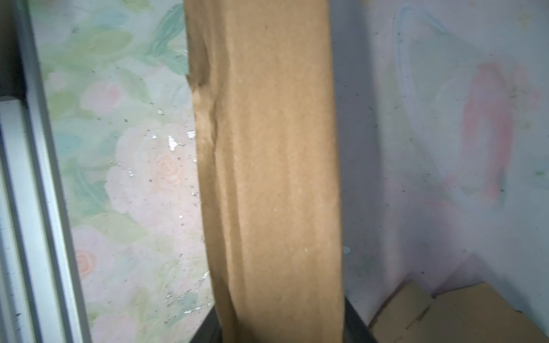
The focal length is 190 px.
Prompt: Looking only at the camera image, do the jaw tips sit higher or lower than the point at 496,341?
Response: higher

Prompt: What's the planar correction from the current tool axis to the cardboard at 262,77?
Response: 0.5 cm to the left, then 8.7 cm up

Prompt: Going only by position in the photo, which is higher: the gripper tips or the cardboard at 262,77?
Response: the cardboard at 262,77

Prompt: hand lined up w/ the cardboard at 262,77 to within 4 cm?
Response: no

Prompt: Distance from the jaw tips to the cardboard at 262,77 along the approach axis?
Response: 1.3 cm

